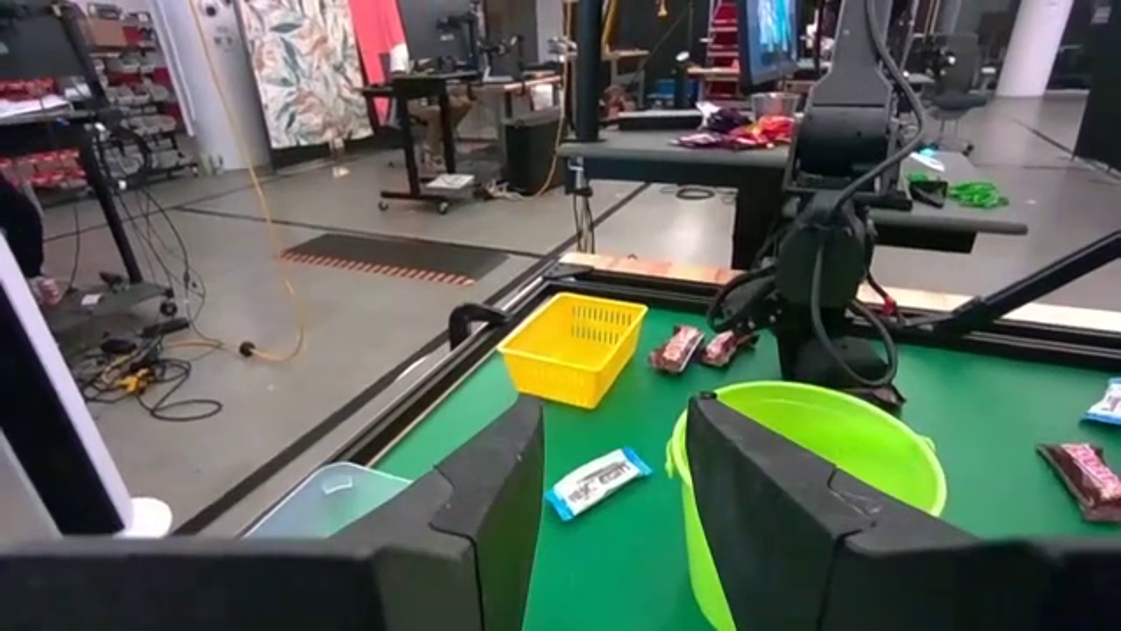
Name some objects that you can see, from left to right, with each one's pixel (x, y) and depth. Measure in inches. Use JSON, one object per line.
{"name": "black rolling cart", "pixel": [41, 37], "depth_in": 86.0}
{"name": "computer monitor", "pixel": [63, 463], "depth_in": 54.2}
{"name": "clear plastic container", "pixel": [333, 496], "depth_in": 15.9}
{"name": "black rolling cart", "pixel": [401, 88], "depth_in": 163.6}
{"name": "black floor mat", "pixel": [459, 265], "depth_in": 133.0}
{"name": "yellow plastic basket", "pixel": [573, 347], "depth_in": 26.7}
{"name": "white blue snack bar", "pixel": [594, 481], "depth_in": 18.1}
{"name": "green cloth", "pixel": [622, 563], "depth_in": 15.8}
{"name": "brown snack package", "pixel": [678, 351], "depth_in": 24.4}
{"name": "brown snack package", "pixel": [1081, 468], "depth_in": 17.2}

